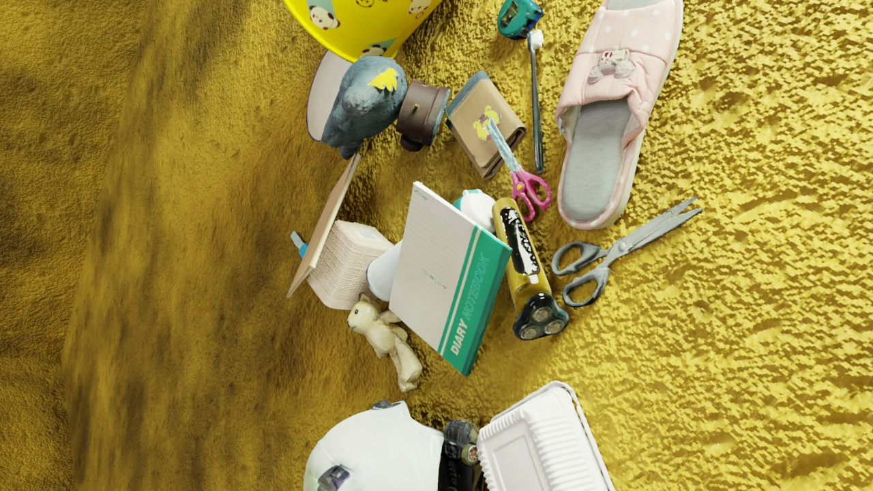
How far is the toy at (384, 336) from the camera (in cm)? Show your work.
Edges: (352, 307), (417, 386)
True span across the line of sight ≈ 14.5 cm
Apparent span = √((417 - 352)² + (386 - 307)²) = 102 px
Focal length ≈ 630 px
Distance from the camera = focal length · true span / apparent span = 630 · 14.5 / 102 = 89.6 cm
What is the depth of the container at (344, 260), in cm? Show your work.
Edges: (368, 225), (329, 307)
True span across the line of sight ≈ 13.9 cm
Apparent span = √((368 - 329)² + (307 - 225)²) = 91 px
Distance from the camera = focal length · true span / apparent span = 630 · 13.9 / 91 = 96.2 cm
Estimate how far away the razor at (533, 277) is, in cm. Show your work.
Edges: (510, 197), (537, 339)
True span across the line of sight ≈ 16.1 cm
Apparent span = √((537 - 510)² + (339 - 197)²) = 145 px
Distance from the camera = focal length · true span / apparent span = 630 · 16.1 / 145 = 70.0 cm
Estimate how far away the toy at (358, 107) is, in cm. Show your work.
Edges: (385, 57), (346, 159)
True span across the line of sight ≈ 15.5 cm
Apparent span = √((385 - 346)² + (159 - 57)²) = 109 px
Distance from the camera = focal length · true span / apparent span = 630 · 15.5 / 109 = 89.6 cm
